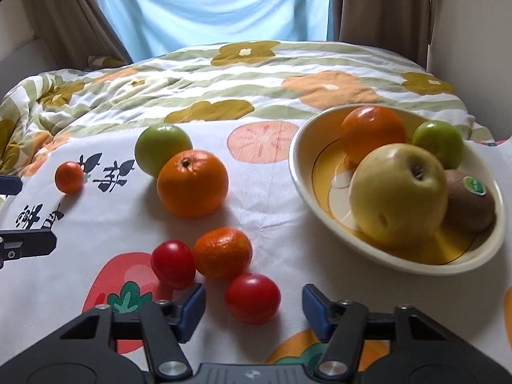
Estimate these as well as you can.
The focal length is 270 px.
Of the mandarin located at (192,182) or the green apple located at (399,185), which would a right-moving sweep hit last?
the green apple
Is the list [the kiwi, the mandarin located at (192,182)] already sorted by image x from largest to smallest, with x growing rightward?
yes
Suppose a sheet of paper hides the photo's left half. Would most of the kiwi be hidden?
no
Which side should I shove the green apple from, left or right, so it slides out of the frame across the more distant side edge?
right
